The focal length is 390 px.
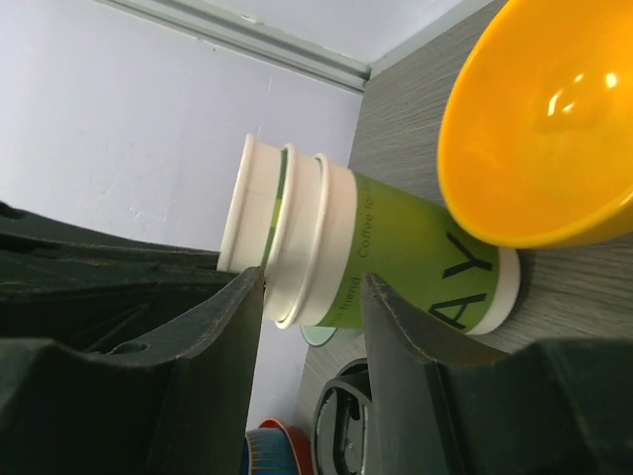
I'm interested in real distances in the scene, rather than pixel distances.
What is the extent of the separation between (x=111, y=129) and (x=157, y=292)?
1.265 ft

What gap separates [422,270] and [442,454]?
0.116m

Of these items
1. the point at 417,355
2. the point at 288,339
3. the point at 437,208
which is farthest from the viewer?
the point at 288,339

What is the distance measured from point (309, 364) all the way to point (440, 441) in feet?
1.300

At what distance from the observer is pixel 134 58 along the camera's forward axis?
1.440ft

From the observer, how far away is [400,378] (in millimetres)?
83

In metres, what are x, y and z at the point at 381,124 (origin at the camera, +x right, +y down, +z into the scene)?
(0.064, -0.114, 0.392)

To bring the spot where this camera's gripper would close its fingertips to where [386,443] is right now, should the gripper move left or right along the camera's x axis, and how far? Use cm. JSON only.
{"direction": "right", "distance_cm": 2.0}

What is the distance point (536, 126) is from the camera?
0.174 meters

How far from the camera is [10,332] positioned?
0.113 meters

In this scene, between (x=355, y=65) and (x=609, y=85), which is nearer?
(x=609, y=85)

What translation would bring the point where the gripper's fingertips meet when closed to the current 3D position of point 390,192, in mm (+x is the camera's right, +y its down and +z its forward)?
(37, -39, 33)

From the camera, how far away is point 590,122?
0.158 metres

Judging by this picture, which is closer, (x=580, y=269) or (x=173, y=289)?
(x=173, y=289)

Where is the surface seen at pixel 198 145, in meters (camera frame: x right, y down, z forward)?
(-0.146, -0.111, 0.471)

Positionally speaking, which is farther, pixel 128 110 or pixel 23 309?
pixel 128 110

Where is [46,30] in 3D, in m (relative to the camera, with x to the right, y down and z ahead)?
(-0.290, -0.221, 0.410)

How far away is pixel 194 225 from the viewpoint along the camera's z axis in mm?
479

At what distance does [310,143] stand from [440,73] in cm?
23.4

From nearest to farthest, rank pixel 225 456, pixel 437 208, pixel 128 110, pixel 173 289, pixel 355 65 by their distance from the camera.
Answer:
pixel 225 456
pixel 173 289
pixel 437 208
pixel 128 110
pixel 355 65

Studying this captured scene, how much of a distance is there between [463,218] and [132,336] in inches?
5.36

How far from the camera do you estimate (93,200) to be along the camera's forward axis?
0.441 meters

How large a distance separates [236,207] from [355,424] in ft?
0.416

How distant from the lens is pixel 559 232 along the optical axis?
0.118m

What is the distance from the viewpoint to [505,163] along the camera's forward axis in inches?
6.97

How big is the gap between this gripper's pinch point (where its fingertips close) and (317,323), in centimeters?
3.7

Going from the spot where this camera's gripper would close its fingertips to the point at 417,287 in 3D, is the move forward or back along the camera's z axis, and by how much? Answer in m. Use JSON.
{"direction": "forward", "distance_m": 0.027}
